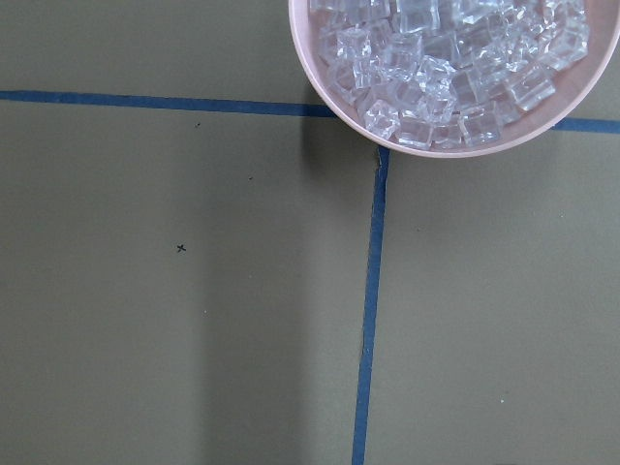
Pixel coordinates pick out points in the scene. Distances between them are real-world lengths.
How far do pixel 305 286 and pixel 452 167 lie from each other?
0.159 m

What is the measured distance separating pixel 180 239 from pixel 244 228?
0.058 metres

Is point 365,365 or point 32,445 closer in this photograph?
point 365,365

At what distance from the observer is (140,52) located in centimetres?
39.4

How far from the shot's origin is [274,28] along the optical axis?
38.3cm

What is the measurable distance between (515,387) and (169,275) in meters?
0.309

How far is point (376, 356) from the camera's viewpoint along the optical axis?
0.380 metres

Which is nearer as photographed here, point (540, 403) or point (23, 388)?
point (540, 403)

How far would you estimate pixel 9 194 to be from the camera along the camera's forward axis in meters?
0.407

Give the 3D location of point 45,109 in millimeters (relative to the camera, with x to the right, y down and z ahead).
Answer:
(-240, -109, 403)

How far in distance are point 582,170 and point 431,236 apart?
132 mm

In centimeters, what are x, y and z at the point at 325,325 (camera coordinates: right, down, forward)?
(1.3, 8.1, 38.3)

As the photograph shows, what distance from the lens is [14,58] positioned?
1.327 feet

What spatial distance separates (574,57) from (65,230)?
425 mm

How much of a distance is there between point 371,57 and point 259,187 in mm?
141

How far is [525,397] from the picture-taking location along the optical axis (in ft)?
1.212

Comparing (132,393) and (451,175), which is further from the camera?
(132,393)

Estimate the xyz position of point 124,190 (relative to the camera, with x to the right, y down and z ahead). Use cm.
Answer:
(-16.6, -3.6, 39.7)

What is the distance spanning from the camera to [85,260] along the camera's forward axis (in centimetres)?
40.2

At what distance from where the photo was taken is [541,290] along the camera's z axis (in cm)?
36.7

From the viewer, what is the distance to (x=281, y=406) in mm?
388
